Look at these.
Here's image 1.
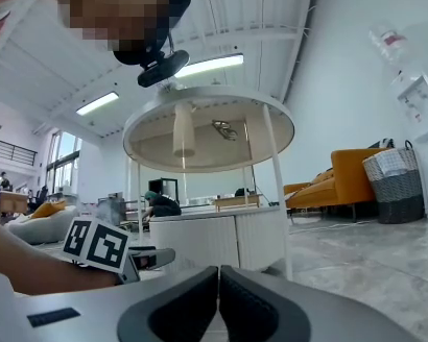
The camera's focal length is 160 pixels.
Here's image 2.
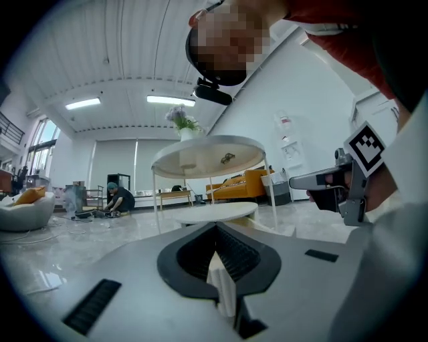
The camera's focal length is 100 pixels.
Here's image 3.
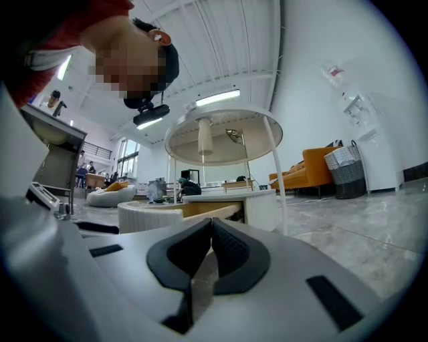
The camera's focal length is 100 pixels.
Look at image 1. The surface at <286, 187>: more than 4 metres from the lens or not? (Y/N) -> N.
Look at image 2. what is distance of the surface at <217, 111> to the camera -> Its depth is about 2.98 metres.
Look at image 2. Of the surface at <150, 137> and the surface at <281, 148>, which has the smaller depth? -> It looks like the surface at <281, 148> is nearer.
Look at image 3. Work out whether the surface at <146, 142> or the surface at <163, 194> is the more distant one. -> I think the surface at <146, 142>.
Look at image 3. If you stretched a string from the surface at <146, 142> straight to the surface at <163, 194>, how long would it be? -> The distance is about 2.67 metres.
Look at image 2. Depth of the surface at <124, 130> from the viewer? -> It's about 2.66 metres away.
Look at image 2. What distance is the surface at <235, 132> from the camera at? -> The surface at <235, 132> sits about 2.50 metres away.
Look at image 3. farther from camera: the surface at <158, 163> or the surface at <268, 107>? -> The surface at <158, 163> is more distant.
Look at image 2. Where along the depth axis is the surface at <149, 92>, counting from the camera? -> It's 1.78 metres away.
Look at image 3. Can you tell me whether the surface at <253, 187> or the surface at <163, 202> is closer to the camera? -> The surface at <163, 202> is closest.
